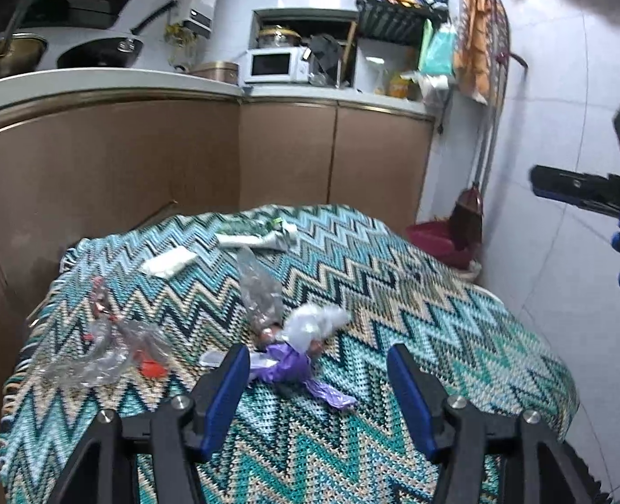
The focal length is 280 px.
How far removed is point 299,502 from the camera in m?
0.122

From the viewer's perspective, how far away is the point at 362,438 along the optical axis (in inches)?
6.62

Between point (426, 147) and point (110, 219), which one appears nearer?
point (110, 219)

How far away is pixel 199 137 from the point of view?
835mm

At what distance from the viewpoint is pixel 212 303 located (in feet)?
0.972

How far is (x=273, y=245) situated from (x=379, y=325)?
0.193 m

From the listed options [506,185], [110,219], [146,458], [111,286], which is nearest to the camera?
[146,458]

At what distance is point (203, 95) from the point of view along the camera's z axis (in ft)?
2.566

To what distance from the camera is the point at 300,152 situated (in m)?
1.235

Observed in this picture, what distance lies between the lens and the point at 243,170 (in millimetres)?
1299

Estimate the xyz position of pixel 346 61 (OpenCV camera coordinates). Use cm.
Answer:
(21.3, -119.1, 140.0)

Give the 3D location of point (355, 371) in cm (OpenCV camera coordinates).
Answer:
(4.1, 10.7, 22.8)

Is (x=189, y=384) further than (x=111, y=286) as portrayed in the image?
No

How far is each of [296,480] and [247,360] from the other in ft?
0.367

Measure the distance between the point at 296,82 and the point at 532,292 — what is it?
167.9 centimetres

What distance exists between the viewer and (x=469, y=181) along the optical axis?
1.016m

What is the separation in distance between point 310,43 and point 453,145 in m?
0.939

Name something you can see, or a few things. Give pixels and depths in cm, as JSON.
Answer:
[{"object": "purple wrapper", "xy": [285, 368], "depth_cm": 19.2}]
